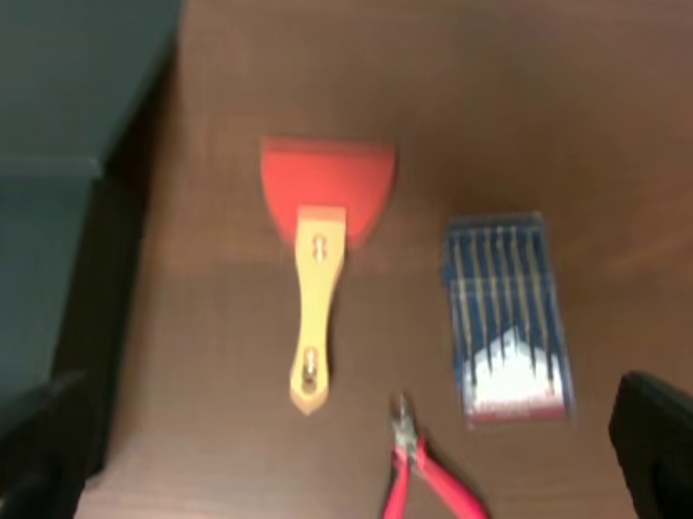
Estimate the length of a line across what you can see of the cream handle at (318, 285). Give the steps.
True size ≈ 13.5 cm
Endpoints: (314, 410), (321, 208)
Size in the image = √((321 - 314)² + (410 - 208)²) = 202 px
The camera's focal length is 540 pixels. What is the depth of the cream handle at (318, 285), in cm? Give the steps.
Distance = focal length · true size / size in the image = 540 · 13.5 / 202 = 36.1 cm
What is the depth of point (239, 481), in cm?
33.9
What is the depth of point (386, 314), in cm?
37.3
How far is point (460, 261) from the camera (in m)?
0.379
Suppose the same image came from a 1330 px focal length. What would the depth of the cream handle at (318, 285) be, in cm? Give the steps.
Distance = focal length · true size / size in the image = 1330 · 13.5 / 202 = 88.9 cm
